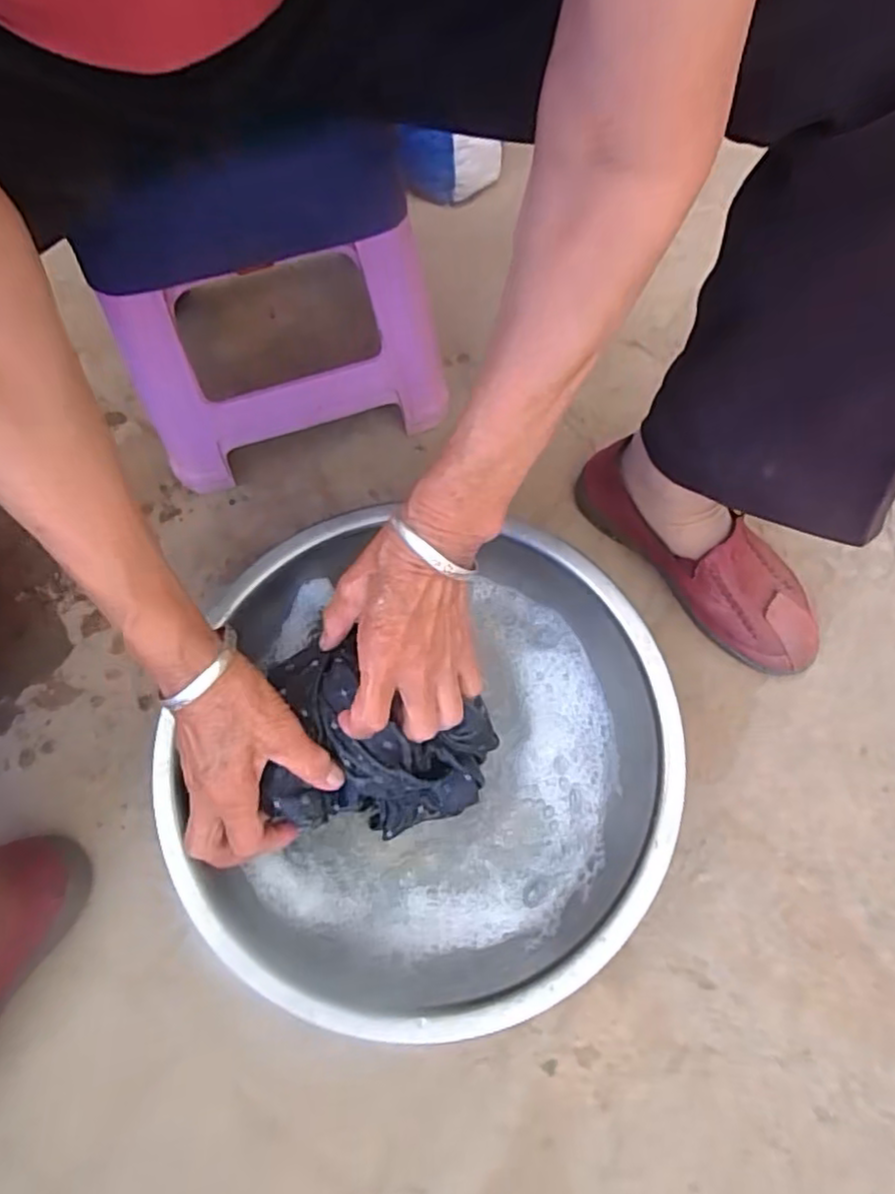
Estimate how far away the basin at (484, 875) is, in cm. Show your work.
Edge pixels: (390, 505), (390, 1044)
Real size ≈ 40.4 cm
Apparent size = 1044 - 505 = 539 px
Focal length ≈ 660 px
Depth = focal length · real size / apparent size = 660 · 40.4 / 539 = 49.5 cm
